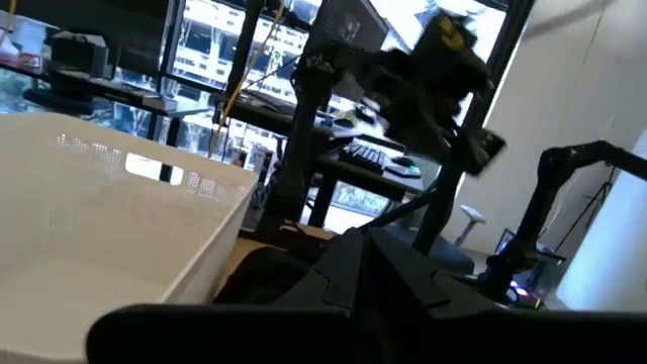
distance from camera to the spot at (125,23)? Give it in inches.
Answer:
About 115.2 in from the camera.
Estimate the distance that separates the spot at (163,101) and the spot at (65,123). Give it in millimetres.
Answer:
Roughly 1572 mm in a straight line.
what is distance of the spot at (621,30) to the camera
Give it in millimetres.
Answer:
That's 2896 mm.
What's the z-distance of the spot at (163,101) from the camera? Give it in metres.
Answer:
1.851 m from the camera.
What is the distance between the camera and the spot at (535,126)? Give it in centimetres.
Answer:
It's 300.5 cm away.
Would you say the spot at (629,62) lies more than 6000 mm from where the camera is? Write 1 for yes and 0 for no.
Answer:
0
